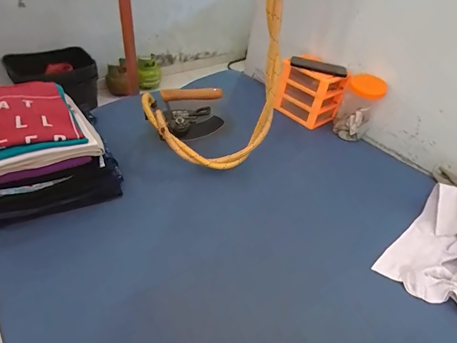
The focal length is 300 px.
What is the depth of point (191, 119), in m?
0.800
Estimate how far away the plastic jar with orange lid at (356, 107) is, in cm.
88.3
